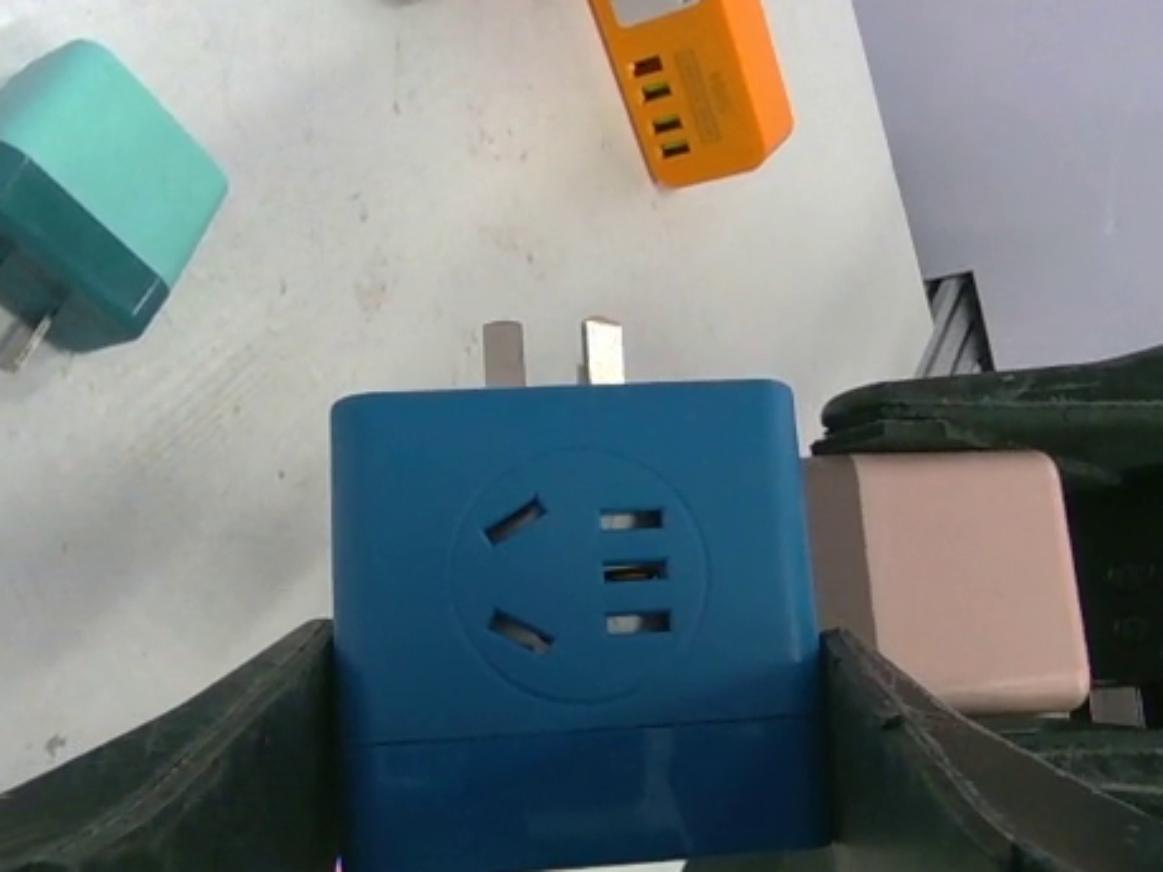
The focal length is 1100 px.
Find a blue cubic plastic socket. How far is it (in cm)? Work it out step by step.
Position in the image: (572, 597)
Opposite edges: (334, 640), (811, 618)
Apparent size = √((811 - 334)² + (640 - 618)²) = 478 px
True size ≈ 5.7 cm
Depth = focal length · true size / apparent size = 1100 · 5.7 / 478 = 13.1 cm
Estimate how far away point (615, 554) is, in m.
0.131
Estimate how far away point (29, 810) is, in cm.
8.6
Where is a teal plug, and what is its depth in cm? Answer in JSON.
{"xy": [66, 198], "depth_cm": 19.8}
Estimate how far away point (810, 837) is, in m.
0.130
